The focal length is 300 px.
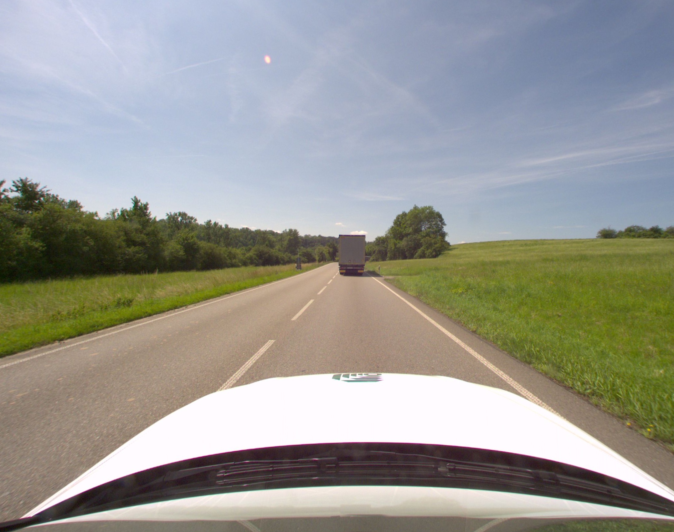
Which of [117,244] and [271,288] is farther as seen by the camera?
[117,244]

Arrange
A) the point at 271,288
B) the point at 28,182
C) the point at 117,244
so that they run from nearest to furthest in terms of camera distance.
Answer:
the point at 271,288
the point at 28,182
the point at 117,244

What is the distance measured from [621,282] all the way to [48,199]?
147ft

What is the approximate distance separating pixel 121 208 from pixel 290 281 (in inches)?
1455

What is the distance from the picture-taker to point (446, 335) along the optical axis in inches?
243

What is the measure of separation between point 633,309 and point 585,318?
1.68m

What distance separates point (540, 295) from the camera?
34.2 ft

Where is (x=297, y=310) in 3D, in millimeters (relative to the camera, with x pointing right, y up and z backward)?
(-1182, -1351, -9585)

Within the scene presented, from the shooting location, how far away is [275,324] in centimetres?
742

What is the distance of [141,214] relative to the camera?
46.7m

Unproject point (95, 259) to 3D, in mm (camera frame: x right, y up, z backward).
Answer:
(-27318, 732, -36177)

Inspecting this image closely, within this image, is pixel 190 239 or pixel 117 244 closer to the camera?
pixel 117 244

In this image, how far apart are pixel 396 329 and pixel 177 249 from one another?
5611 centimetres

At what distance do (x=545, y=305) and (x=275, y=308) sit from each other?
29.1ft

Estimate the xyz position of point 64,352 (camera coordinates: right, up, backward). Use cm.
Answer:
(-460, -144, -546)

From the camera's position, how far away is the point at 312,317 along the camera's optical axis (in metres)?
8.37

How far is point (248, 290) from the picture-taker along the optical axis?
51.8 ft

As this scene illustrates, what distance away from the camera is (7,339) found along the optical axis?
5.81m

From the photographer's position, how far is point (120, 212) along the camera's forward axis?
4527cm

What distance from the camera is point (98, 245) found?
3518 centimetres

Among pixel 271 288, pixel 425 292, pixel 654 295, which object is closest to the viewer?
pixel 654 295

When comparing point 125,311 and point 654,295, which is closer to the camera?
point 125,311

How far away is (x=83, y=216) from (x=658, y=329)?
46.9 m
